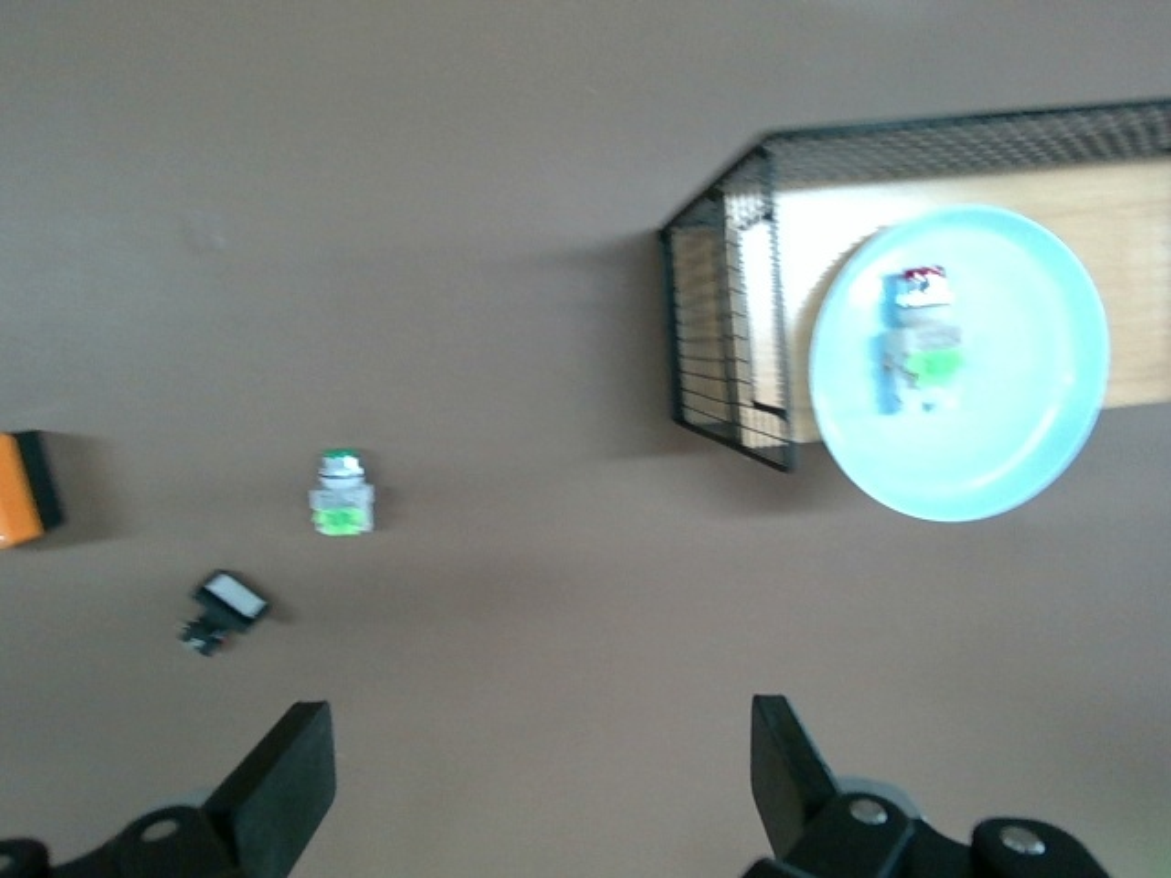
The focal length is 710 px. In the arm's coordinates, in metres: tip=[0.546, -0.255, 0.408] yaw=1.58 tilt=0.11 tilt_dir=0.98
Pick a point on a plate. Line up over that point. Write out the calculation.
Plate: at (977, 456)
Going straight down, the gripper lands at: (531, 448)
Error right in the picture ≈ 0.277 m
Error up in the picture ≈ 0.010 m
Picture right, in the arm's axes = (cos(yaw), sin(yaw)) = (cos(1.58), sin(1.58)) = (-0.009, 1.000)
Picture up, in the arm's axes = (-sin(yaw), cos(yaw)) = (-1.000, -0.009)
Move = error right · picture right + error up · picture up = 0.277 · (-0.009, 1.000) + 0.010 · (-1.000, -0.009) = (-0.012, 0.277) m
Goal = tip + move = (0.546, -0.255) + (-0.012, 0.277) = (0.534, 0.022) m
Distance to move = √((-0.012)² + 0.277²) = 0.277 m
Lined up before the move (within 0.02 m)? 0.277 ≥ 0.02, so no
